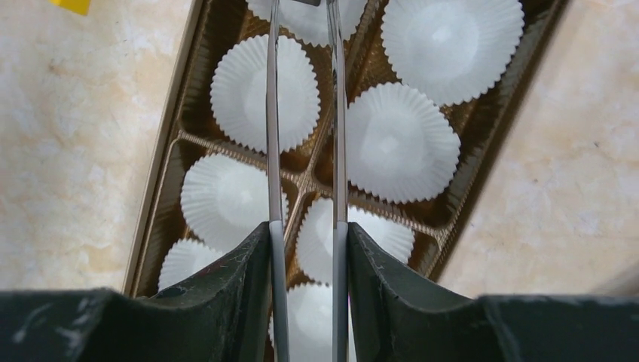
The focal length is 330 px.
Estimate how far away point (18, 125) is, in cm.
28.7
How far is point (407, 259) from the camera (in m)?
0.237
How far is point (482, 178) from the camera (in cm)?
19.1
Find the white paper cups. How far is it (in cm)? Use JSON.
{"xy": [395, 144], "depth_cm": 24.5}
